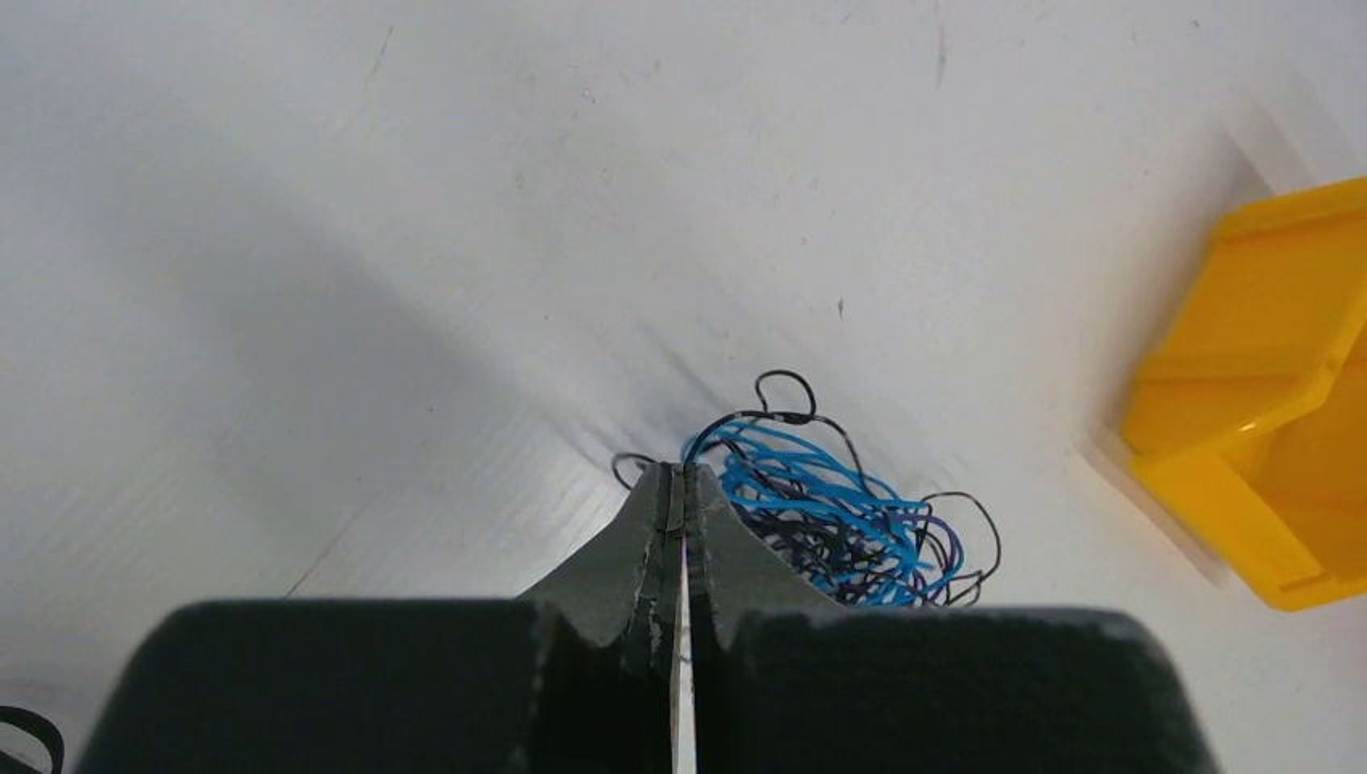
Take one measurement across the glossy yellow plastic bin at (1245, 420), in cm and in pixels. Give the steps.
Physical size ≈ 18.0 cm
Opposite edges: (1244, 207), (1244, 579)
Size in pixels = 579 - 207 = 372 px
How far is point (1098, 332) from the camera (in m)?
0.326
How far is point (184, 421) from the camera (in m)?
0.204
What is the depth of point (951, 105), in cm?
30.0
